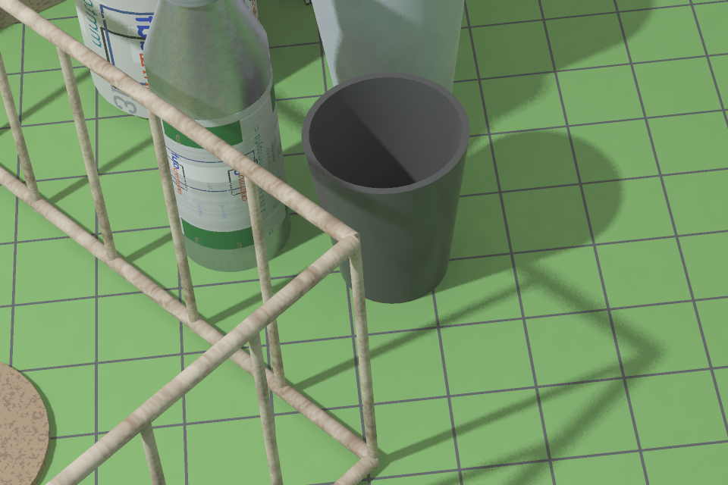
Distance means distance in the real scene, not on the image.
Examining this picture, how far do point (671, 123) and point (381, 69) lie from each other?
137mm

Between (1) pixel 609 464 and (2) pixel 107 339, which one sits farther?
(2) pixel 107 339

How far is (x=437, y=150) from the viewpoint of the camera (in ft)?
2.592

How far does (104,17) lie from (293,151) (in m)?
0.104

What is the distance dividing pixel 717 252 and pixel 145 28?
0.870 ft

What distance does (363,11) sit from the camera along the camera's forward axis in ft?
2.625

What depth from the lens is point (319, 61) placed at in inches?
35.46

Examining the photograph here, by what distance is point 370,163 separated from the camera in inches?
31.72

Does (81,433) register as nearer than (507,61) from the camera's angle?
Yes

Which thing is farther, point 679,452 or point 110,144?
point 110,144

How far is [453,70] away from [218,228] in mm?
139

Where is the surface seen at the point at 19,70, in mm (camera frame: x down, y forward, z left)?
(-82, 908, 164)

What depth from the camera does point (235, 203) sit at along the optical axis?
2.580 feet

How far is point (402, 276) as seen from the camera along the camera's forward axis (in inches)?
30.92

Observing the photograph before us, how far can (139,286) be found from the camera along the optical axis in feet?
2.654

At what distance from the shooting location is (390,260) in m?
0.775

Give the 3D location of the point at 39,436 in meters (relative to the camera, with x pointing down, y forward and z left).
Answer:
(0.078, 0.763, 0.130)

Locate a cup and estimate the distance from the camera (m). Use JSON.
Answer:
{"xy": [390, 152], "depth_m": 0.803}
